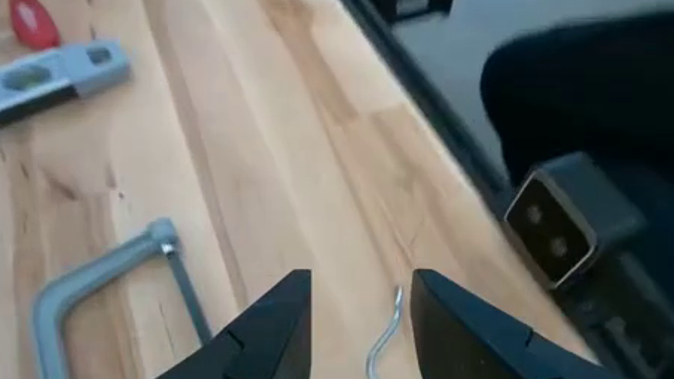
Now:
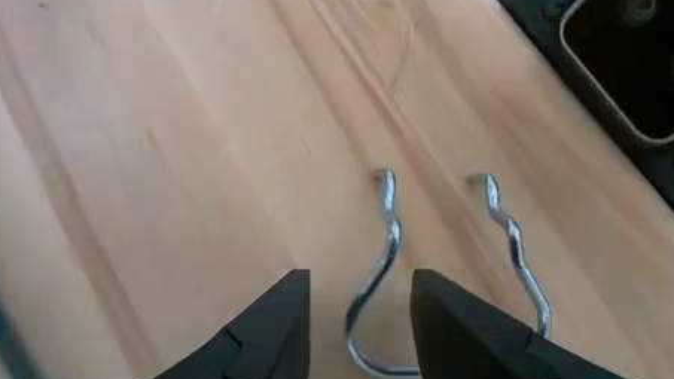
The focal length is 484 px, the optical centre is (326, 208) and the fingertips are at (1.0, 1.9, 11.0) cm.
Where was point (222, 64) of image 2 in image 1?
[320, 220]
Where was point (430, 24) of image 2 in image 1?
[437, 210]
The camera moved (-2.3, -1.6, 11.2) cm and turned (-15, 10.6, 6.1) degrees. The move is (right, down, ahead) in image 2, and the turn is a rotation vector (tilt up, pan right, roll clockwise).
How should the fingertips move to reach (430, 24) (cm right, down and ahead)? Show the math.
Match in image 1: (437, 210)
Lens distortion: small
Without the rotation = (437, 210) rotated by (15, -10.6, -6.1) degrees = (340, 75)
Disparity in x = 340 - 430 = -90 px
Pixels from centre = 340 - 326 = 14 px
Depth = (focal length · move right - pixels from centre · move ahead) / disparity = (484 · (-2.3) - 14 · 11.2) / (-90) = (-1113.2 - 156.8) / (-90) = -1270 / (-90) = 14.1 cm
Right of the camera = (x - centre x) · depth / focal length = (430 - 326) · 14.1 / 484 = 3.0 cm
Down from the camera = (y - centre y) · depth / focal length = (24 - 208) · 14.1 / 484 = -5.4 cm
From the fingertips = (right, down, depth) - fingertips = (3.0, -5.4, 14.1) - (1.0, 1.9, 11.0) = (2.0, -7.3, 3.1) cm
Between the fingers? no
